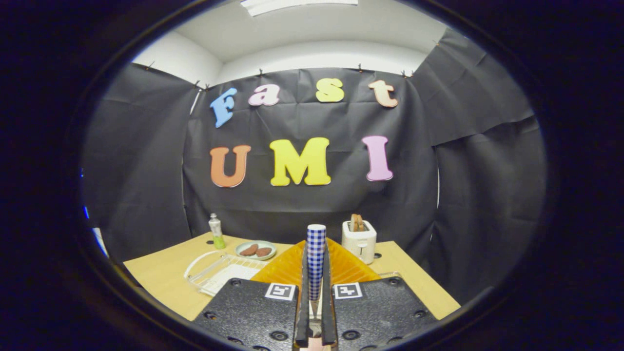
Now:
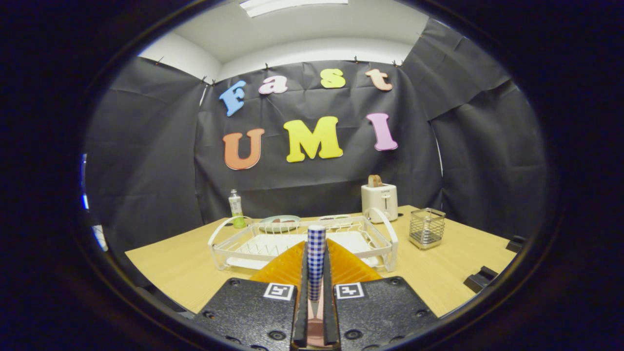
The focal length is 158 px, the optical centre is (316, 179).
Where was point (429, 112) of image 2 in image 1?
[435, 136]
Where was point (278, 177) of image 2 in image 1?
[261, 199]
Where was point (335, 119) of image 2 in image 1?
[326, 141]
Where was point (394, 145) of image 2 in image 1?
[388, 175]
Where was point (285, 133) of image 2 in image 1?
[271, 154]
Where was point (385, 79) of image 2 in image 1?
[390, 93]
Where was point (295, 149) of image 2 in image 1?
[280, 172]
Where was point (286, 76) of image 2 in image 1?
[279, 85]
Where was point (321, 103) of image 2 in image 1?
[313, 120]
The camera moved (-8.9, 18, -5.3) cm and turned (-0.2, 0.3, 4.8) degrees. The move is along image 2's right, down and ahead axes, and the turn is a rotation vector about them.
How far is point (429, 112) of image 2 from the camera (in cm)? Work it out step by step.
Match in image 1: (435, 136)
Lens distortion: too large to triangulate
Depth ≈ 84.6 cm
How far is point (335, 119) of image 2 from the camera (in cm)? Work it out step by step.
Match in image 1: (326, 141)
Lens distortion: too large to triangulate
Depth ≈ 94.0 cm
